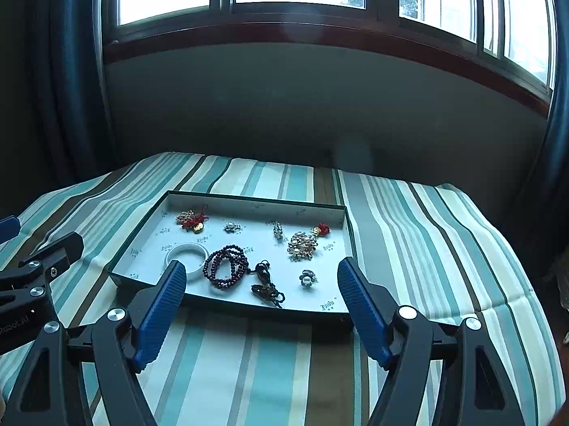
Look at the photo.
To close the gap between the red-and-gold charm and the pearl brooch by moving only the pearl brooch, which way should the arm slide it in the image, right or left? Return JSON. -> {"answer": "left"}
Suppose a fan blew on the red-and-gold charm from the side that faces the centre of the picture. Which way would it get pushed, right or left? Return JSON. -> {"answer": "left"}
